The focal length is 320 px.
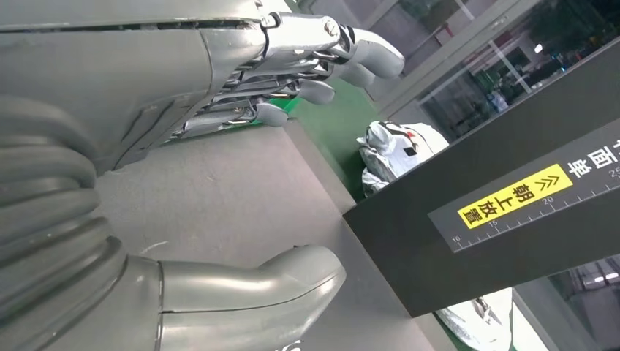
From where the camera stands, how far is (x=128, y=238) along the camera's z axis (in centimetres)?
20.7

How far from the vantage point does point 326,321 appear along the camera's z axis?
290mm

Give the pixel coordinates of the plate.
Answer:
(242,205)
